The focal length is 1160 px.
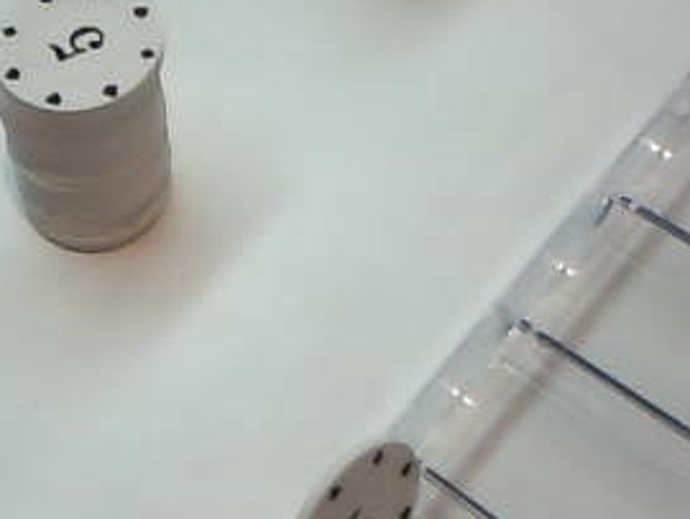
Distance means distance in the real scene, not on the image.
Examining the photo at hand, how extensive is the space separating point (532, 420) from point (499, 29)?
0.366ft

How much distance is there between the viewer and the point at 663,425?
26.0 cm

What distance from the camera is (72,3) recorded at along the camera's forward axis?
25.4 cm

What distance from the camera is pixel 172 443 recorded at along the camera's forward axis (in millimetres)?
257

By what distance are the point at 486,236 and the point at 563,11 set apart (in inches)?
2.92

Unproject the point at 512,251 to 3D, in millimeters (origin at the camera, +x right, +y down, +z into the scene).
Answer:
(39, -2, 282)

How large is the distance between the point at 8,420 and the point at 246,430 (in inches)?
2.16

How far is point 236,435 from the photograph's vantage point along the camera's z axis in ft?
0.846

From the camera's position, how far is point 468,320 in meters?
0.273

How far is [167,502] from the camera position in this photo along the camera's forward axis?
0.820 ft

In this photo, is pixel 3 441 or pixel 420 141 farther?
pixel 420 141

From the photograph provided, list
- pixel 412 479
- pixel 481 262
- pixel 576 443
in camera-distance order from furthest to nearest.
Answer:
pixel 481 262, pixel 576 443, pixel 412 479

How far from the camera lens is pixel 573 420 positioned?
26.0 cm

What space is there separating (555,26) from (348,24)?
0.054m

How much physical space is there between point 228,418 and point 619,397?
0.086 meters

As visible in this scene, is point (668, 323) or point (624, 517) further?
point (668, 323)

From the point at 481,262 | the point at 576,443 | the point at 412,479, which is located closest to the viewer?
the point at 412,479

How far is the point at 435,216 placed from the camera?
28.7 cm

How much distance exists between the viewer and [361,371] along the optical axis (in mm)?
266

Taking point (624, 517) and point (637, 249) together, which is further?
point (637, 249)

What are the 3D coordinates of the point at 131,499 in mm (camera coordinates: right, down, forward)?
(-47, 53, 250)

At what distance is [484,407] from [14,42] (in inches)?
5.17

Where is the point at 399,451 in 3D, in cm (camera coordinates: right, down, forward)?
(1.0, 3.7, 22.8)
